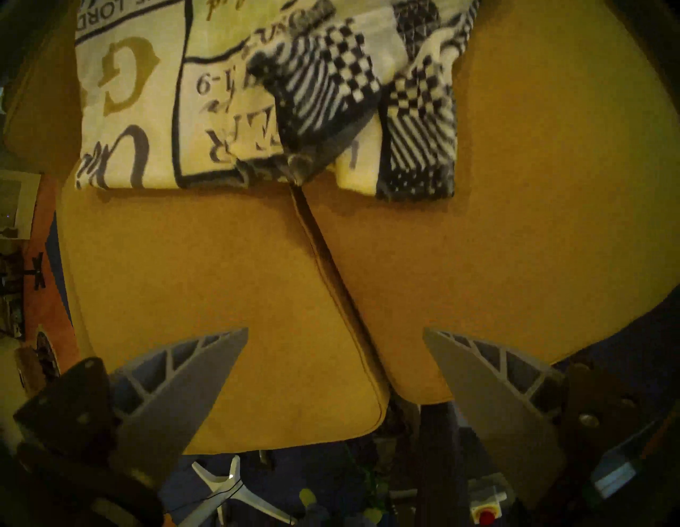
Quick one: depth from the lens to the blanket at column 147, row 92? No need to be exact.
Looks like 31 centimetres.
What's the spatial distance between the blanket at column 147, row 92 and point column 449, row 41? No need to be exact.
About 39 centimetres, straight-line.
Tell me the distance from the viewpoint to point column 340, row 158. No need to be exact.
Roughly 23 centimetres.
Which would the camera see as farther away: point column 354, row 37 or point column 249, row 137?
I'd go with point column 249, row 137.
